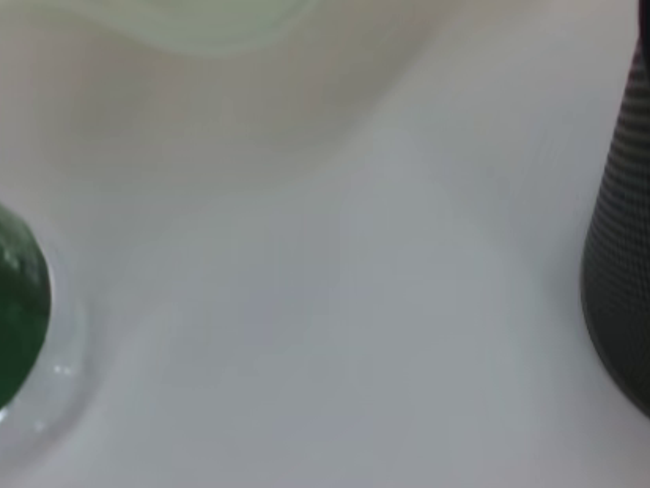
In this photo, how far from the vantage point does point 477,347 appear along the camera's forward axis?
0.21 m

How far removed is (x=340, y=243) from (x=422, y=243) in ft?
0.06

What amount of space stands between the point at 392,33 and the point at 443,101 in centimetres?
2.3

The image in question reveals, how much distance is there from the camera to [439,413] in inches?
8.02

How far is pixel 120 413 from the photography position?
0.22 metres

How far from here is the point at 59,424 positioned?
0.708 ft

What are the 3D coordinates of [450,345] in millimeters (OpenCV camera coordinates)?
(28, 23, 209)

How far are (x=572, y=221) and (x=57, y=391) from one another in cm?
11.8

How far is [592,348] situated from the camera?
20.3 centimetres

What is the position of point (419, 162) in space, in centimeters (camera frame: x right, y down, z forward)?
(2.2, -1.9, 22.7)

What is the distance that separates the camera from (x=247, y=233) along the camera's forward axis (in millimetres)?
228

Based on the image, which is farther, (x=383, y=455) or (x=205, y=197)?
(x=205, y=197)

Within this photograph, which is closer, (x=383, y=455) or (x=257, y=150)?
(x=383, y=455)

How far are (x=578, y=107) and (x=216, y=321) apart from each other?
9.9cm

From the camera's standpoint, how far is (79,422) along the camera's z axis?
21.7 centimetres

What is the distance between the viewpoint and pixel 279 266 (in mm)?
223

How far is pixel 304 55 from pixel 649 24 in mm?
137

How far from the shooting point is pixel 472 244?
217 mm

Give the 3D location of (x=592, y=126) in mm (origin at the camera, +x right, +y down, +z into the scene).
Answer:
(63, -28, 223)

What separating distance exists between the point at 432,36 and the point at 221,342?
0.301 feet
